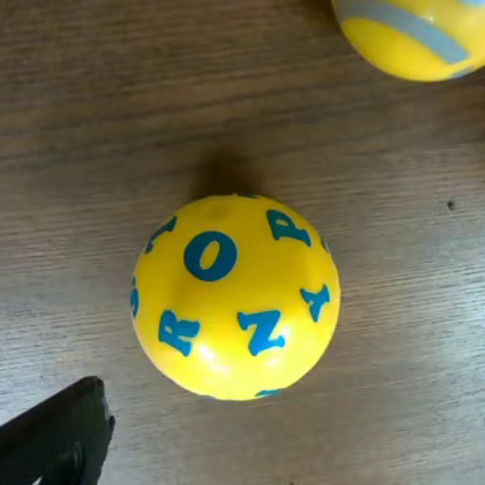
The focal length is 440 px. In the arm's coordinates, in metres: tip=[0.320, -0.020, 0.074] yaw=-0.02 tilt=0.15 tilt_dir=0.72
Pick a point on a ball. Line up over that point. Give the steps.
Ball: at (237, 287)
Going straight down, the gripper lands at: (288, 333)
Error right in the picture ≈ -0.013 m
Error up in the picture ≈ 0.013 m
Picture right, in the arm's axes = (cos(yaw), sin(yaw)) = (cos(-0.02), sin(-0.02)) = (1.000, -0.020)
Picture up, in the arm's axes = (-sin(yaw), cos(yaw)) = (0.020, 1.000)
Move = error right × picture right + error up × picture up = -0.013 × (1.000, -0.020) + 0.013 × (0.020, 1.000) = (-0.013, 0.013) m
Goal = tip + move = (0.320, -0.020) + (-0.013, 0.013) = (0.307, -0.007) m
Length of the move = √((-0.013)² + 0.013²) = 0.018 m
Lined up before moving (within 0.02 m)? 0.018 < 0.02, so yes
